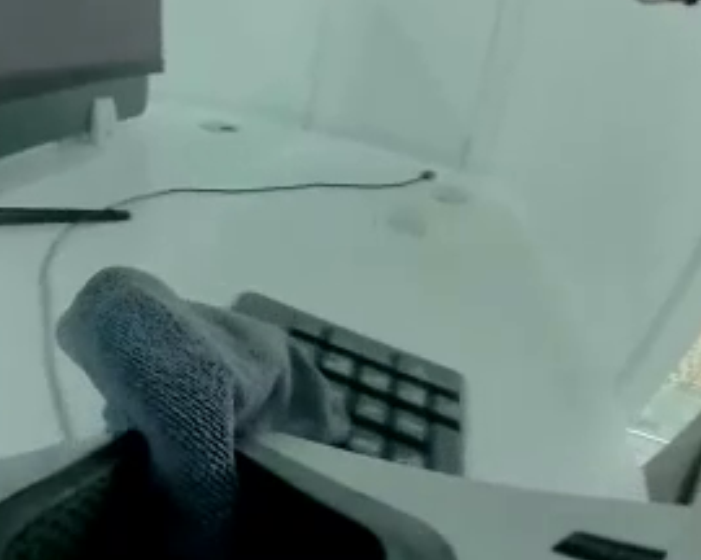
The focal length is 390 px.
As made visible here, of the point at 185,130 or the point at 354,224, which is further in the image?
the point at 185,130

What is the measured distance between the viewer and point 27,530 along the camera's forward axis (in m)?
0.05

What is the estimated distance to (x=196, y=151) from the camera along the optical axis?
0.46m

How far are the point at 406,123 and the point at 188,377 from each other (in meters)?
0.68

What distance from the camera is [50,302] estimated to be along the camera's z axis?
7.31 inches

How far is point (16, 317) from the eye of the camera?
166mm

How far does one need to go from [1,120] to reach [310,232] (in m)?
0.33

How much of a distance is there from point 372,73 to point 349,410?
622 mm

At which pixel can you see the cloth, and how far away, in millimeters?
[164, 356], 90 millimeters

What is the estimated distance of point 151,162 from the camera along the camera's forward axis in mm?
397

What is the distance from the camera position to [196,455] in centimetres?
8.8

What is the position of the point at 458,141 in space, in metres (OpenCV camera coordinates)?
(0.193, -0.230, 0.692)

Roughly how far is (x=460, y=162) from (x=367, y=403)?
61.1 centimetres

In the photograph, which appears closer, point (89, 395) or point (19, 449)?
point (19, 449)

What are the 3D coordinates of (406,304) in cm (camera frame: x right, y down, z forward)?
(4.1, 1.8, 30.9)

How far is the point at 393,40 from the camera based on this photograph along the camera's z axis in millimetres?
620

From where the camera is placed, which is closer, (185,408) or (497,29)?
(185,408)

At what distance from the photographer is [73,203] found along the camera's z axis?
0.28 meters
